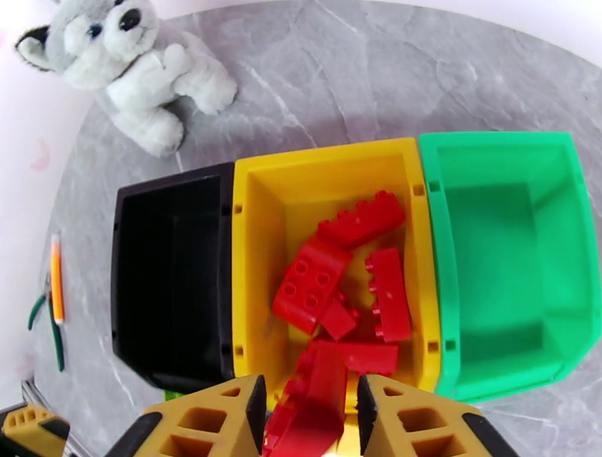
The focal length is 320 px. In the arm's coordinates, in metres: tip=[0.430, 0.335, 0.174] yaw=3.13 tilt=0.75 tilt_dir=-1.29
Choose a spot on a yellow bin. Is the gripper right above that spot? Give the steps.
Yellow bin: at (323, 154)
Going straight down, the gripper lands at: (359, 343)
Offset right in the picture ≈ -0.013 m
Offset up in the picture ≈ 0.118 m
Picture right, in the arm's axes = (cos(yaw), sin(yaw)) = (cos(3.13), sin(3.13)) = (-1.000, 0.012)
Picture up, in the arm's axes = (-sin(yaw), cos(yaw)) = (-0.012, -1.000)
Move = offset right × picture right + offset up × picture up = -0.013 × (-1.000, 0.012) + 0.118 × (-0.012, -1.000) = (0.012, -0.118) m
New position = tip + move = (0.430, 0.335) + (0.012, -0.118) = (0.442, 0.217) m
Length of the move = √(0.012² + (-0.118)²) = 0.119 m
Lined up (within 0.02 m)? 0.119 ≥ 0.02, so no
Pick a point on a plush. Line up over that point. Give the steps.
Plush: at (135, 68)
Going straight down, the gripper lands at: (359, 343)
Offset right in the picture ≈ -0.175 m
Offset up in the picture ≈ 0.224 m
Picture right, in the arm's axes = (cos(yaw), sin(yaw)) = (cos(3.13), sin(3.13)) = (-1.000, 0.012)
Picture up, in the arm's axes = (-sin(yaw), cos(yaw)) = (-0.012, -1.000)
Move = offset right × picture right + offset up × picture up = -0.175 × (-1.000, 0.012) + 0.224 × (-0.012, -1.000) = (0.172, -0.226) m
New position = tip + move = (0.430, 0.335) + (0.172, -0.226) = (0.602, 0.109) m
Length of the move = √(0.172² + (-0.226)²) = 0.284 m
Lined up before moving (within 0.02 m)? 0.284 ≥ 0.02, so no
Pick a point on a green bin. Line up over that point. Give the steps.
Green bin: at (497, 139)
Going straight down, the gripper lands at: (359, 343)
Offset right in the picture ≈ 0.100 m
Offset up in the picture ≈ 0.119 m
Picture right, in the arm's axes = (cos(yaw), sin(yaw)) = (cos(3.13), sin(3.13)) = (-1.000, 0.012)
Picture up, in the arm's axes = (-sin(yaw), cos(yaw)) = (-0.012, -1.000)
Move = offset right × picture right + offset up × picture up = 0.100 × (-1.000, 0.012) + 0.119 × (-0.012, -1.000) = (-0.101, -0.118) m
New position = tip + move = (0.430, 0.335) + (-0.101, -0.118) = (0.329, 0.217) m
Length of the move = √((-0.101)² + (-0.118)²) = 0.155 m
Lined up before moving (within 0.02 m)? 0.155 ≥ 0.02, so no
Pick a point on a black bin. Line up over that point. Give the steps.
Black bin: at (169, 195)
Going straight down, the gripper lands at: (359, 343)
Offset right in the picture ≈ -0.144 m
Offset up in the picture ≈ 0.111 m
Picture right, in the arm's axes = (cos(yaw), sin(yaw)) = (cos(3.13), sin(3.13)) = (-1.000, 0.012)
Picture up, in the arm's axes = (-sin(yaw), cos(yaw)) = (-0.012, -1.000)
Move = offset right × picture right + offset up × picture up = -0.144 × (-1.000, 0.012) + 0.111 × (-0.012, -1.000) = (0.143, -0.113) m
New position = tip + move = (0.430, 0.335) + (0.143, -0.113) = (0.573, 0.222) m
Length of the move = √(0.143² + (-0.113)²) = 0.182 m
Lined up before moving (within 0.02 m)? 0.182 ≥ 0.02, so no
